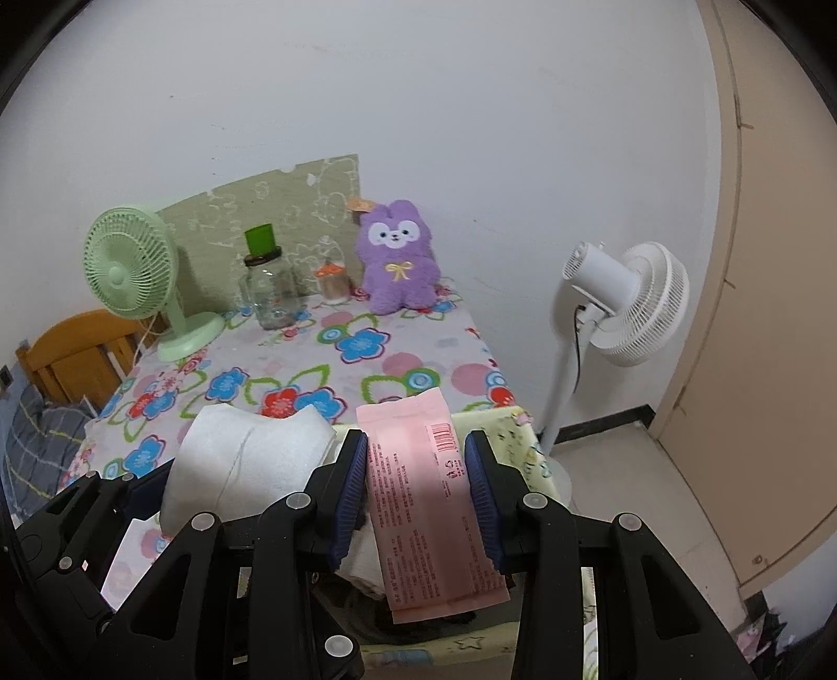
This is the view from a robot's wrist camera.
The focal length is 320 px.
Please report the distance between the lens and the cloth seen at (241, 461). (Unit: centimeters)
About 11 centimeters
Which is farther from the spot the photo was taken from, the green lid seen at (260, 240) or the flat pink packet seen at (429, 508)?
The green lid
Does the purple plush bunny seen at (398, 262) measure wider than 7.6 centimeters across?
Yes
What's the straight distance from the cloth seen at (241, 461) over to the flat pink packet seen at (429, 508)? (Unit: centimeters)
About 8 centimeters
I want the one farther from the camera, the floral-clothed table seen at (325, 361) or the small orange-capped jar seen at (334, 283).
The small orange-capped jar
